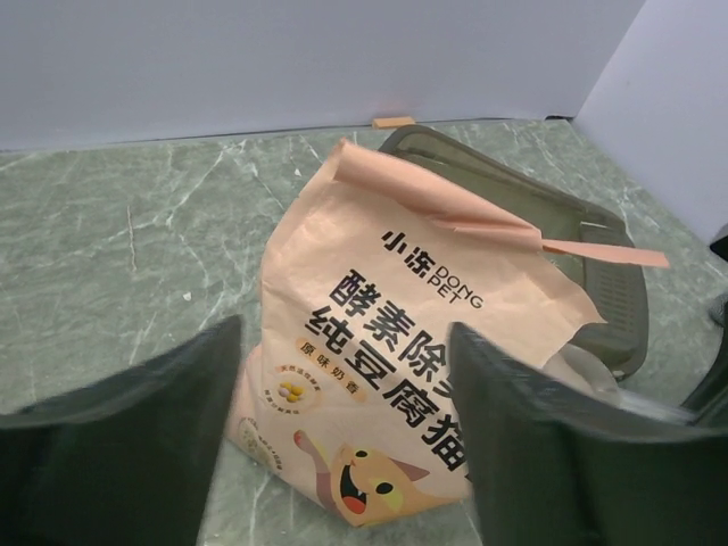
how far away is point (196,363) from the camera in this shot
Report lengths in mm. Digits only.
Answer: 109
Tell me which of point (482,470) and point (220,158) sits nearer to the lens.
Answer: point (482,470)
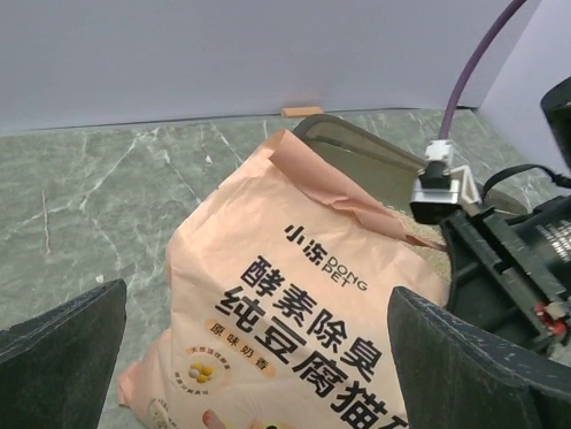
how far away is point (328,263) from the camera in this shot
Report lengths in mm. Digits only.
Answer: 272
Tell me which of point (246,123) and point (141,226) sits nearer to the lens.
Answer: point (141,226)
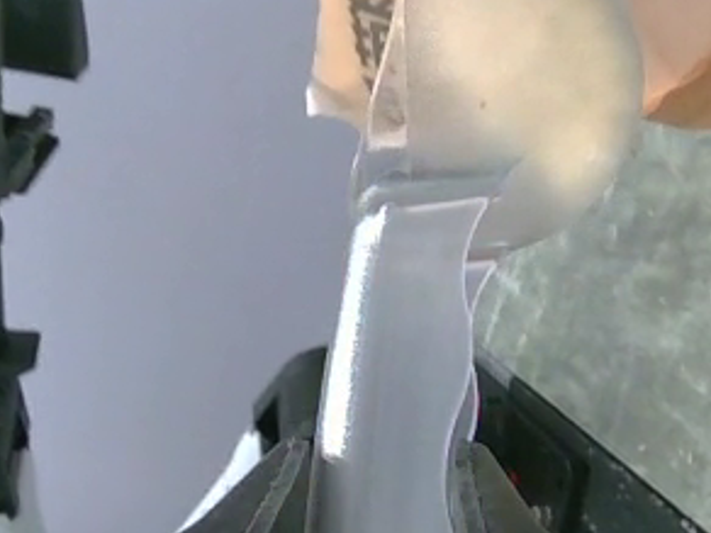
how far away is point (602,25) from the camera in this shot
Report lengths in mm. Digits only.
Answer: 168
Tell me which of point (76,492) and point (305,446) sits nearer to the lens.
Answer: point (305,446)
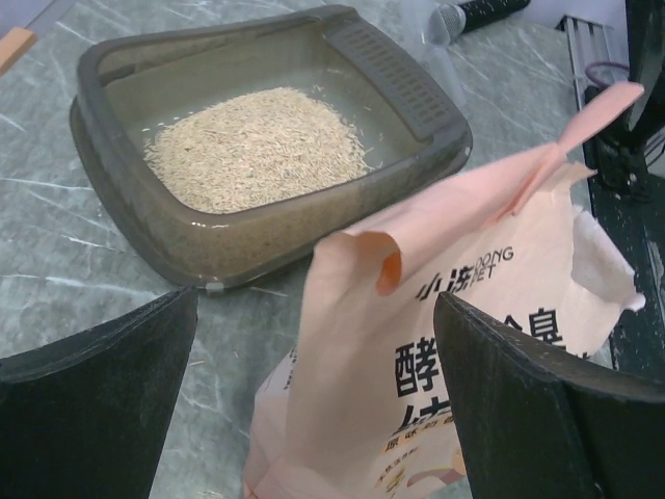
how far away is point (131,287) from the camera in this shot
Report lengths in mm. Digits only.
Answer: 360
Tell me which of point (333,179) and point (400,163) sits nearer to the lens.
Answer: point (400,163)
